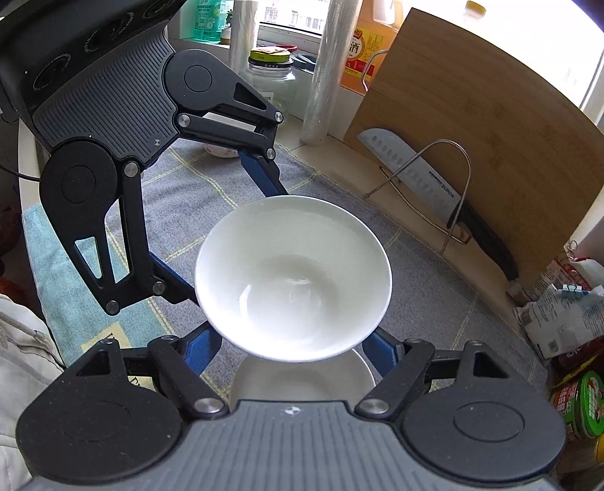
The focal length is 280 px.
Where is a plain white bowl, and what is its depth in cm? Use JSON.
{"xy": [294, 278], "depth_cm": 17.5}
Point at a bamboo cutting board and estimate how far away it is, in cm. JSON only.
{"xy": [443, 82], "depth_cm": 27.4}
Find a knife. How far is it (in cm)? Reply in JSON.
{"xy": [387, 145], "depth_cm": 35.2}
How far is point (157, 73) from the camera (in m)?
0.109
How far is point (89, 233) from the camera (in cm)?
10.4
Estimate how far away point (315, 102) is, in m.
0.416
